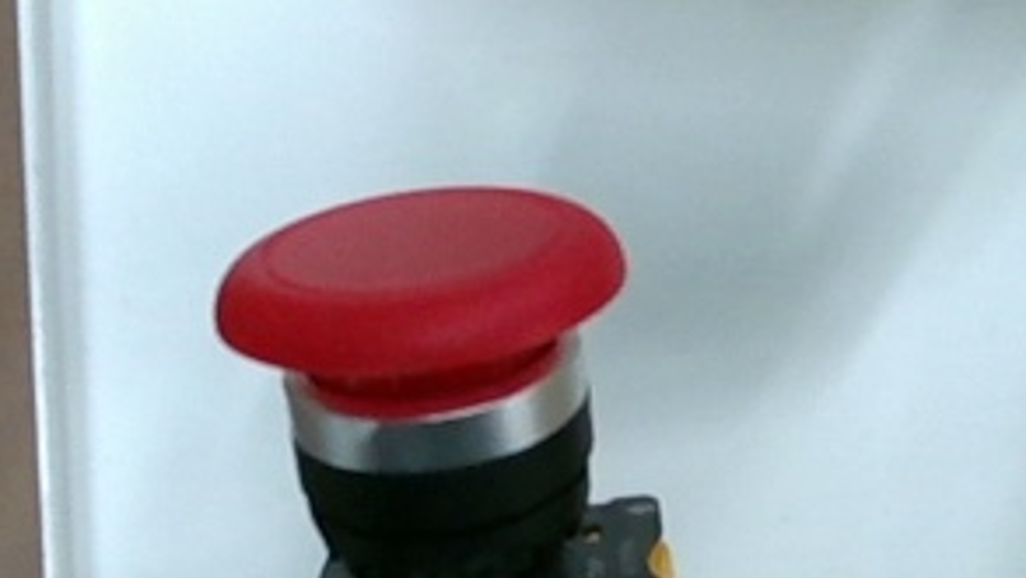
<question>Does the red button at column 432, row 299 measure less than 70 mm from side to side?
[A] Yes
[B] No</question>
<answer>A</answer>
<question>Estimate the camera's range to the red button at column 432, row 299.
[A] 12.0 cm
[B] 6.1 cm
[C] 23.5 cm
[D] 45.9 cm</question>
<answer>A</answer>
